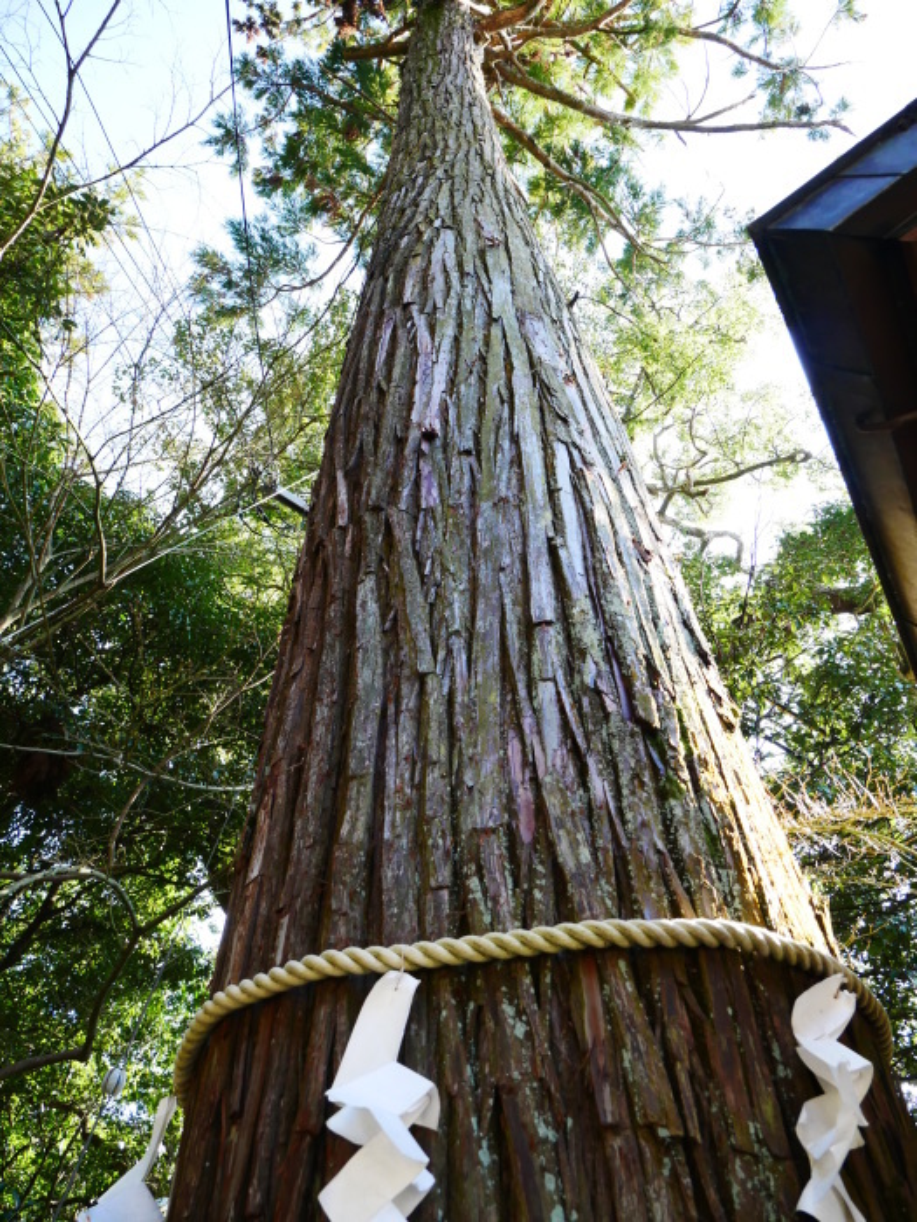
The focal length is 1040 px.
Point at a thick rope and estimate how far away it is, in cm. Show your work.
Location: (519, 948)
Opposite edges: (194, 1016), (844, 964)
Span in pixels = √((844 − 194)² + (1016 − 964)²) = 652 px
True span ≈ 99.8 cm
Distance = focal length × true span / span in pixels = 1040 × 99.8 / 652 = 159.2 cm
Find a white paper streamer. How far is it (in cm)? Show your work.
Location: (381, 1114)
Opposite edges: (374, 1221), (388, 973)
Span in pixels = √((388 − 374)² + (1221 − 973)²) = 248 px
True span ≈ 34.1 cm
Distance = focal length × true span / span in pixels = 1040 × 34.1 / 248 = 143.0 cm
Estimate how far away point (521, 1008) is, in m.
1.560
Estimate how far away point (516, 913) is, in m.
1.673
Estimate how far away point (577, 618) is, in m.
2.192
